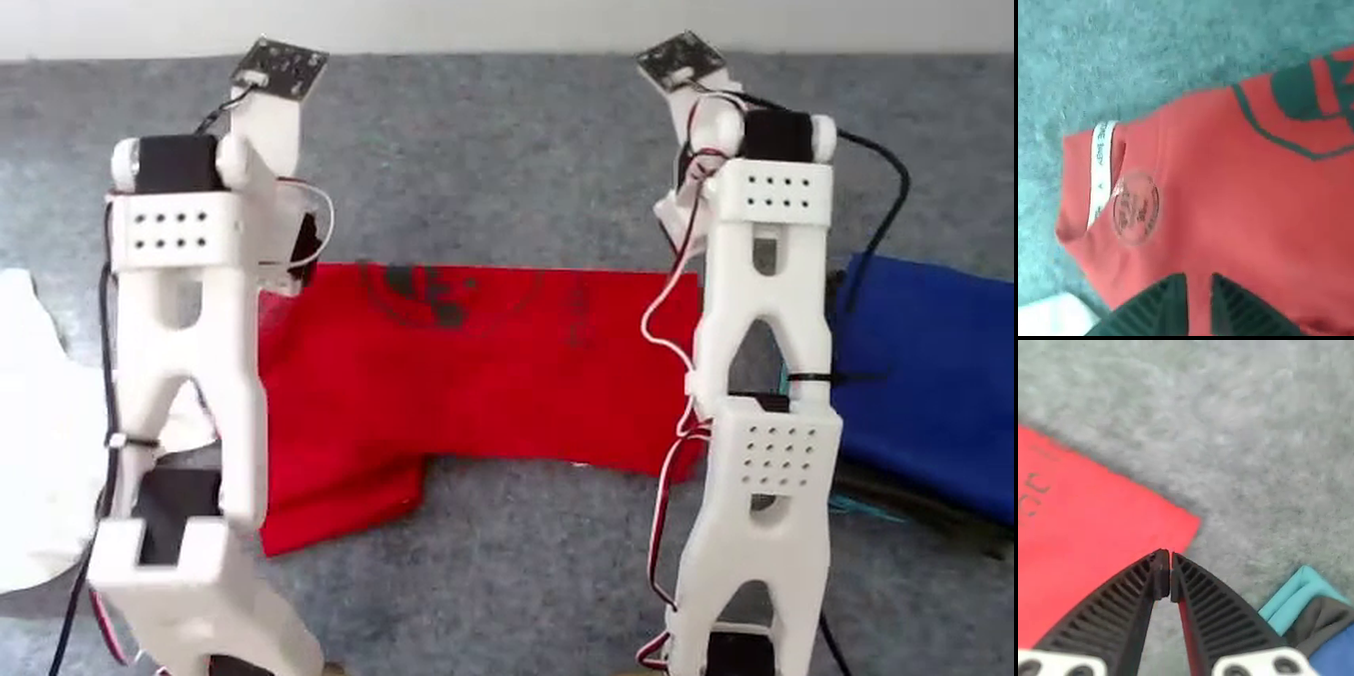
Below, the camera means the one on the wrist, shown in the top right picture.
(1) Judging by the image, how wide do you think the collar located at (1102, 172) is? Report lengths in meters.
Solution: about 0.025 m
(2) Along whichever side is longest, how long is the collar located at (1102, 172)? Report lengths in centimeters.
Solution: about 5.3 cm
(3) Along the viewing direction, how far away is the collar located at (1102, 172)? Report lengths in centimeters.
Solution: about 19.9 cm
